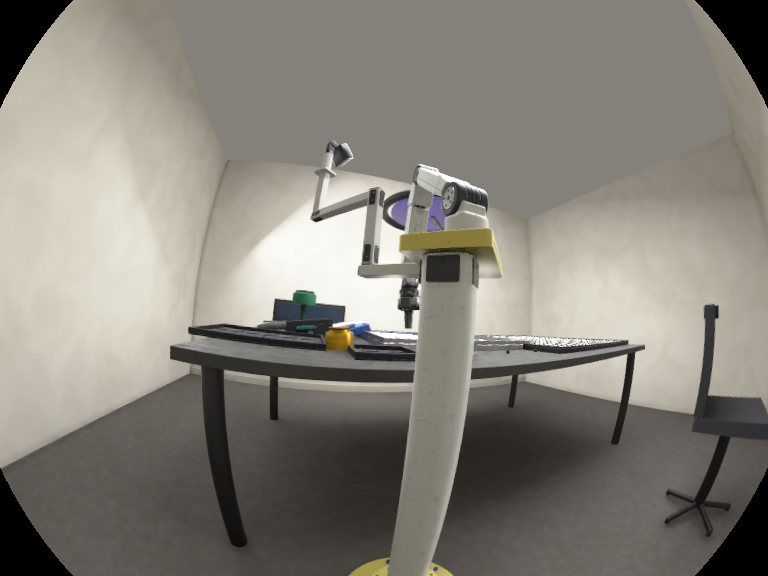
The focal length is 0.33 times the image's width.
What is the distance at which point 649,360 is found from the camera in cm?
159.1

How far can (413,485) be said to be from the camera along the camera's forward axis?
1.158 ft

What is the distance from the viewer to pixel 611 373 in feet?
6.749

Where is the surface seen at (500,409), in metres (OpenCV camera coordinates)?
(1.203, 1.254, 2.245)

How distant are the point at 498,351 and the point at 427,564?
973 mm

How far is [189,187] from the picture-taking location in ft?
6.176

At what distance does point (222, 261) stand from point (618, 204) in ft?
15.903

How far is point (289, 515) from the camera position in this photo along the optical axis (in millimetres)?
706

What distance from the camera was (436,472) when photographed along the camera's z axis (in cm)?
34.1

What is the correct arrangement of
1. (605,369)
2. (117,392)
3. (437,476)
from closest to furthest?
(437,476), (117,392), (605,369)

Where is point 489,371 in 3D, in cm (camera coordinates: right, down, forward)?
(31.2, 24.7, 68.4)

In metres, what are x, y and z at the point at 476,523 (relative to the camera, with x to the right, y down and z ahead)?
(0.393, 1.000, 0.705)

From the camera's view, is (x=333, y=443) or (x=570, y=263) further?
(x=570, y=263)

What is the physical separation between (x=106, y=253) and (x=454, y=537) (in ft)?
7.787

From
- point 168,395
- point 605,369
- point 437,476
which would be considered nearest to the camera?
point 437,476

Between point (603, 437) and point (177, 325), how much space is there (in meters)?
3.983

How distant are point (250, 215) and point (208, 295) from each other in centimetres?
105.8

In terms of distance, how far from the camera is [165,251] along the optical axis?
167.7 cm

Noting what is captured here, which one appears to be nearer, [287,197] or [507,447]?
[507,447]

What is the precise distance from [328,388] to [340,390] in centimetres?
14.0

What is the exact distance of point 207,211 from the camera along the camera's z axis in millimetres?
2430

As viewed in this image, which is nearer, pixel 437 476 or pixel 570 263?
pixel 437 476

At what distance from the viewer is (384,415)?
2.098m
